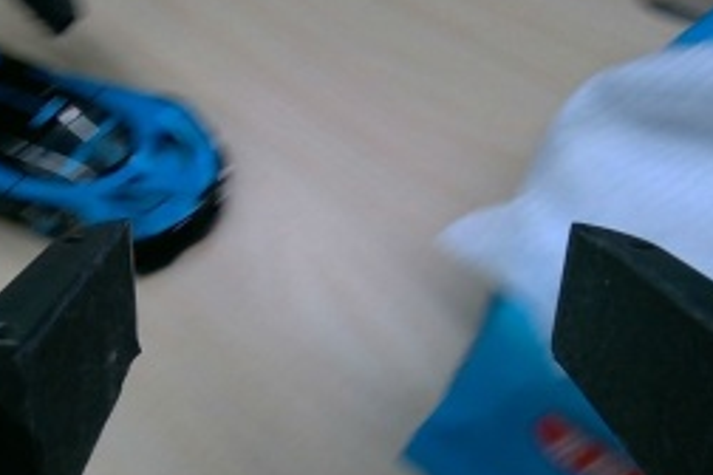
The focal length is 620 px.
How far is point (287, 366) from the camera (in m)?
0.192
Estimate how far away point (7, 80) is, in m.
0.238
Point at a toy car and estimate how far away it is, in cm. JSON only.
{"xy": [72, 148], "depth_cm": 22.0}
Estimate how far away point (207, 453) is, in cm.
17.6
